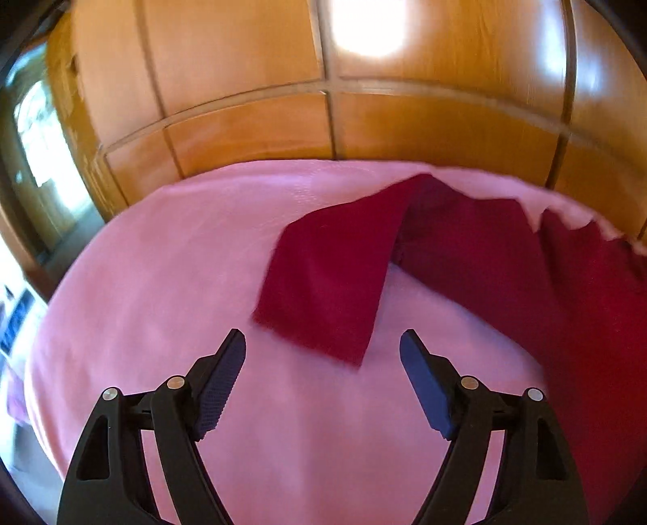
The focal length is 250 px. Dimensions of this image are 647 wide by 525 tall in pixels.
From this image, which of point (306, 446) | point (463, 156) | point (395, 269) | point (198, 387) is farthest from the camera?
point (463, 156)

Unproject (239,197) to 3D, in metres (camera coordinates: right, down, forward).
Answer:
(-0.116, -0.097, 0.322)

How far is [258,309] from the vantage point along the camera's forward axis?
0.188 m

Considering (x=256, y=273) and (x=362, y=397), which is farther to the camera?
(x=256, y=273)

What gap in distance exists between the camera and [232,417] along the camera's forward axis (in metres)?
0.135

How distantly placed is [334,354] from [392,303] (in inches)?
2.43

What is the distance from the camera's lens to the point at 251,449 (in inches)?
4.76

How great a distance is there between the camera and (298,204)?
0.292m

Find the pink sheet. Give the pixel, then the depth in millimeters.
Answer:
(162, 263), 243 millimeters

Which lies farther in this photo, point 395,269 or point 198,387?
point 395,269

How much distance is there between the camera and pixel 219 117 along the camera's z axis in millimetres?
392

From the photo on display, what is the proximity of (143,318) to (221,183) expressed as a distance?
0.253 metres

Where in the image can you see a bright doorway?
[37,133]

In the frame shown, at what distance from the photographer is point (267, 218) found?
10.97 inches

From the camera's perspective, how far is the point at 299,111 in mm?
363

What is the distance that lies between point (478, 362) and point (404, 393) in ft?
0.199

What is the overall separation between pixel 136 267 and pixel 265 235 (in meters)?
0.171

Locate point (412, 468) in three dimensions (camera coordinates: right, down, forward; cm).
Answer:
(5.4, 12.1, 10.7)

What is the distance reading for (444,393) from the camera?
66 mm
